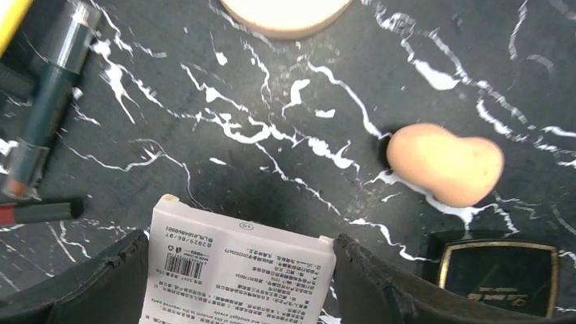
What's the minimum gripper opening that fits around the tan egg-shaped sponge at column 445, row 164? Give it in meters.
0.034
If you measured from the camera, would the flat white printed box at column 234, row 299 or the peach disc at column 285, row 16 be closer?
flat white printed box
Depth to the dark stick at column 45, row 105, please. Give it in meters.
0.198
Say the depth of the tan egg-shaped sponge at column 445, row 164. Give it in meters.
0.172
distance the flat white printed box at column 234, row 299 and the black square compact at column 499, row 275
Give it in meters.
0.155
